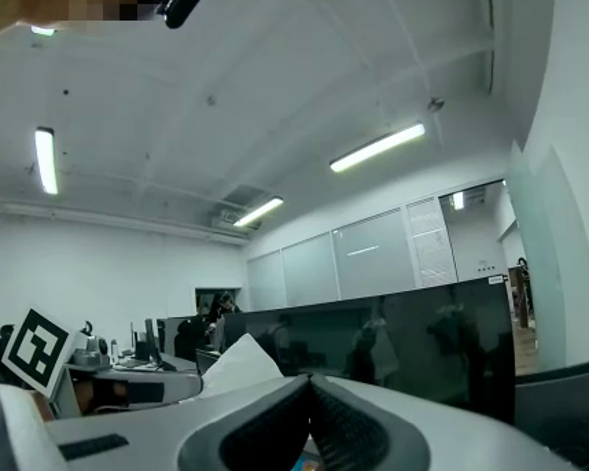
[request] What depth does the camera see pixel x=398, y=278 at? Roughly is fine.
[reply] 2.5 metres
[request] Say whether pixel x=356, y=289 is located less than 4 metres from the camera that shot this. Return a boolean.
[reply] true
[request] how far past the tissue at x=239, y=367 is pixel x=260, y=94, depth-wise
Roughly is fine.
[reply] 2.0 metres
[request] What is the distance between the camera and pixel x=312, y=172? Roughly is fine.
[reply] 3.6 metres
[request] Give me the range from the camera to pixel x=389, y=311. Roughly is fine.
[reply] 0.3 metres
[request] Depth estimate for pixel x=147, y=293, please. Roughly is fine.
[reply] 3.2 metres
